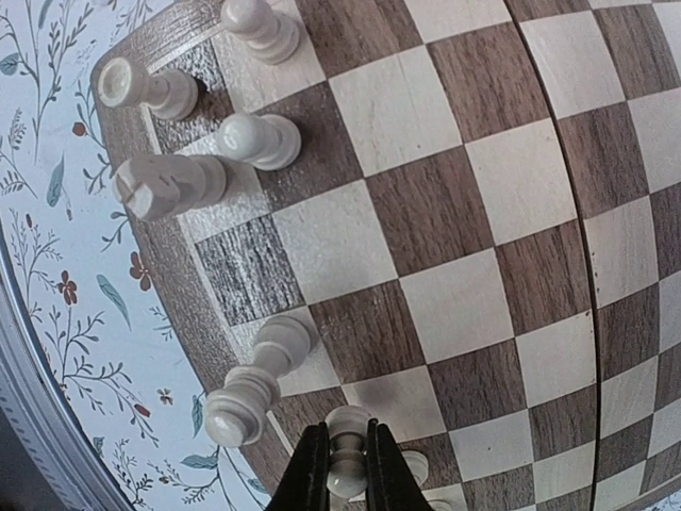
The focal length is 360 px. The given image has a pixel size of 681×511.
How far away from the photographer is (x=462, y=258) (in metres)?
0.101

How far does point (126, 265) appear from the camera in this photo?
149 millimetres

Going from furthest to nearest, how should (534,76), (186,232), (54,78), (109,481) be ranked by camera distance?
(109,481) → (54,78) → (186,232) → (534,76)

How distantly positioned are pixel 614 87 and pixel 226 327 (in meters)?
0.150

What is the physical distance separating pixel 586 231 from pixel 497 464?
3.65 inches

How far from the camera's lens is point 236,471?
0.170 meters

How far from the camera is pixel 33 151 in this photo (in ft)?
0.477

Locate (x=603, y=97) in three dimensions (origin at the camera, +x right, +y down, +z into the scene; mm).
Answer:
(79, -47, 83)

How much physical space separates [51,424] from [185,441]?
0.146 metres

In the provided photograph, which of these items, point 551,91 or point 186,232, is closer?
point 551,91

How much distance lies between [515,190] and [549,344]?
0.052 metres

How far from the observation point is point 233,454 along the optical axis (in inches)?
6.55

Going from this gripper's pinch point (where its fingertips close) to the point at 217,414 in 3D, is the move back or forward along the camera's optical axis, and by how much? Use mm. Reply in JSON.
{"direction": "back", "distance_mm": 23}

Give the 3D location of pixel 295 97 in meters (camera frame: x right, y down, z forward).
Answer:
(-0.014, -0.045, 0.098)

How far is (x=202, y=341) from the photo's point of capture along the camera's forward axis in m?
0.122

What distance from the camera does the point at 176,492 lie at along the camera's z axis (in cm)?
18.6

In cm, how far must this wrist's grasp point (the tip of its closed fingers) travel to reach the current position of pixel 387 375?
2.7

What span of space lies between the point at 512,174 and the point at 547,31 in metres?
0.046

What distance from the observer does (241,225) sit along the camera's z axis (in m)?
0.109

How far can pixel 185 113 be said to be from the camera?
3.98 inches

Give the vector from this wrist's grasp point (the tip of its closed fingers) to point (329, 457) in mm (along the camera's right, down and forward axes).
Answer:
(-4, -4, -17)

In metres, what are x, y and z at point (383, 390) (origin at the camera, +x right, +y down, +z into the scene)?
(0.014, 0.046, 0.115)

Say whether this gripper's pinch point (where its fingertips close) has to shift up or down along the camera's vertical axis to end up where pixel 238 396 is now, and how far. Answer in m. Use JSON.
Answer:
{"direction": "up", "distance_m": 0.021}

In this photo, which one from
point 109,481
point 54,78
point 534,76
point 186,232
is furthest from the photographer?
point 109,481

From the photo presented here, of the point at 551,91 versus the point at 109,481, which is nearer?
the point at 551,91

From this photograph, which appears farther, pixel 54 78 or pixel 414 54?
pixel 54 78

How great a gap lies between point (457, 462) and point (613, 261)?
3.61 inches
